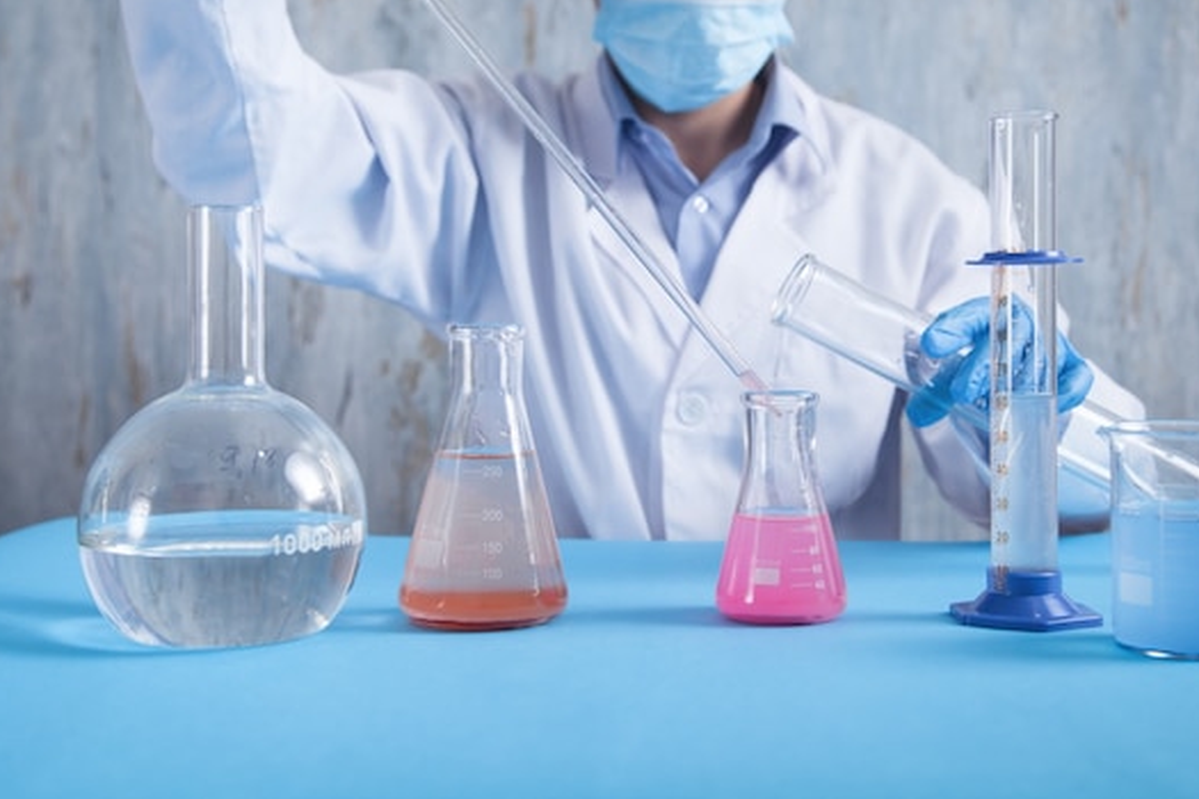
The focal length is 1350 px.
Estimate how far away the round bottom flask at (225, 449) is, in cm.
79.0
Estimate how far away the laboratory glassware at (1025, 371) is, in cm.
88.8
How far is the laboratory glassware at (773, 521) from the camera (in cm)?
87.9
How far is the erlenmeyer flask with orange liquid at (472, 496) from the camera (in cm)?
86.0
